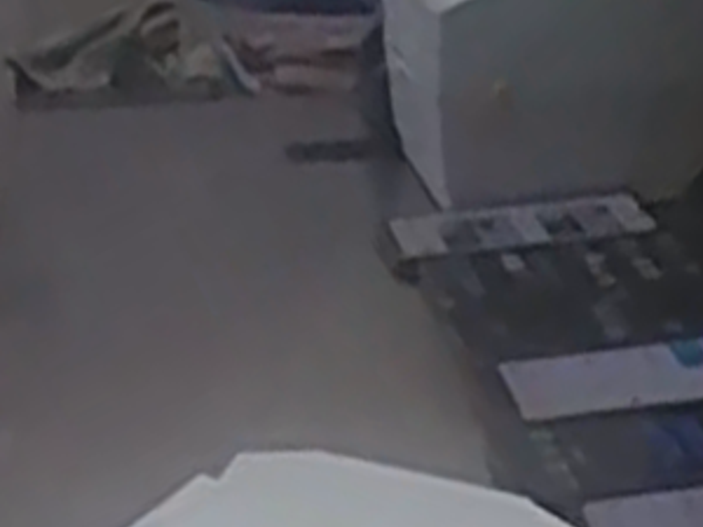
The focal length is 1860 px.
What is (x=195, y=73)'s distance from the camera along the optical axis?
1715mm

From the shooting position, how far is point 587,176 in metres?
1.225

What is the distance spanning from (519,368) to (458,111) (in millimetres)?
297

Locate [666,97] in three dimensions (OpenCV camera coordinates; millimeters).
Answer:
(207, -110, 1210)

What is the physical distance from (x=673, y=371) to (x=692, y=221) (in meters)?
0.257

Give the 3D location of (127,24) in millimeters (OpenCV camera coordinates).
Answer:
(-198, -214, 1709)

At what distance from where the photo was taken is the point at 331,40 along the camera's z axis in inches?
64.98

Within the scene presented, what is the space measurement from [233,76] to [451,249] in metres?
0.569

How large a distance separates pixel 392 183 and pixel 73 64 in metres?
0.410

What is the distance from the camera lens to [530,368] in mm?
957

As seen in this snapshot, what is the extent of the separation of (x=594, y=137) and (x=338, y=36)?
48.0cm

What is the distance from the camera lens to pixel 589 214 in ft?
3.831

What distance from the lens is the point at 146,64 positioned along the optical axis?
5.512 feet

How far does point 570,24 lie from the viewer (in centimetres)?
117.8

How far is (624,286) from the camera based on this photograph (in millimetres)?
1089

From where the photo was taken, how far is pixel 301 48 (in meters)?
1.687

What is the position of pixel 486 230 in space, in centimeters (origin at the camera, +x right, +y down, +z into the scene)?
(8.4, -2.1, 116.1)

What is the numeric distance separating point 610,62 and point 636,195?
0.300ft
